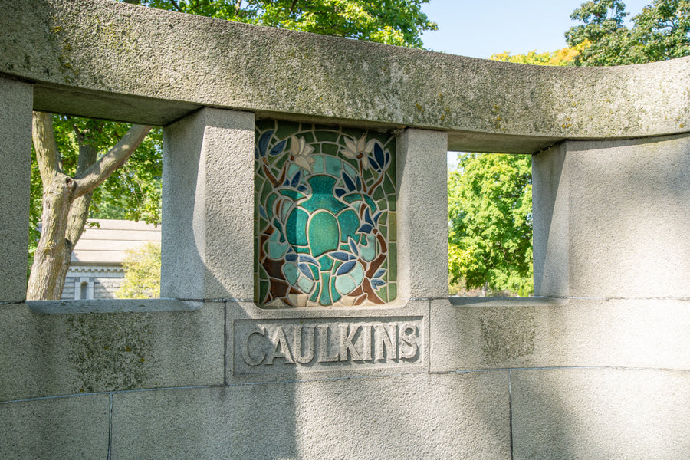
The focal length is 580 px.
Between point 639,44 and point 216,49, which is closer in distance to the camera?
point 216,49

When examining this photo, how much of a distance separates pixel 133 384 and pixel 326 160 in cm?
202

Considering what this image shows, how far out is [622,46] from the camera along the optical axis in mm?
22188

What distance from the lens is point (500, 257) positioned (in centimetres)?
2538

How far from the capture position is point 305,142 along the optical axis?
169 inches

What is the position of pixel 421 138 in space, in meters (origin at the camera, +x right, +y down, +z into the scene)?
(0.58, -0.69, 4.39)

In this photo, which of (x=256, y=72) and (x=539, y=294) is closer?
(x=256, y=72)

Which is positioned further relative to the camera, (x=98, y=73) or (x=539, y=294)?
(x=539, y=294)

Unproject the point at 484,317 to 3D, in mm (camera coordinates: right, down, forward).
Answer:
(1063, 661, 4418)

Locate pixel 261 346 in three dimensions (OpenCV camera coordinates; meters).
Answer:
(-0.55, 0.78, 3.87)

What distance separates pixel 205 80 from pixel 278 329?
5.61ft

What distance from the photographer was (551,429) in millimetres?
4461

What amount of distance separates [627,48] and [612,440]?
2132 centimetres

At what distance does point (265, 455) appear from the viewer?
12.5 ft

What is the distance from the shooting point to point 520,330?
4.50m

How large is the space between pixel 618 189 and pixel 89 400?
411cm

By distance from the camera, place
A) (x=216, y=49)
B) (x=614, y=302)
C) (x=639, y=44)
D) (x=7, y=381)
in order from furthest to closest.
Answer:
1. (x=639, y=44)
2. (x=614, y=302)
3. (x=216, y=49)
4. (x=7, y=381)

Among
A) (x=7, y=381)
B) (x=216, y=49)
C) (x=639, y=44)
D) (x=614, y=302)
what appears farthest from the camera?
(x=639, y=44)

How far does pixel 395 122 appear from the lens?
4.30m

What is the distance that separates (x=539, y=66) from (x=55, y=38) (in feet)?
11.4

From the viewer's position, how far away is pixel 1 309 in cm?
317

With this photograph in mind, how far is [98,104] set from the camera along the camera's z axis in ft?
12.4

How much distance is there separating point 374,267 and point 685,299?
2.41 meters
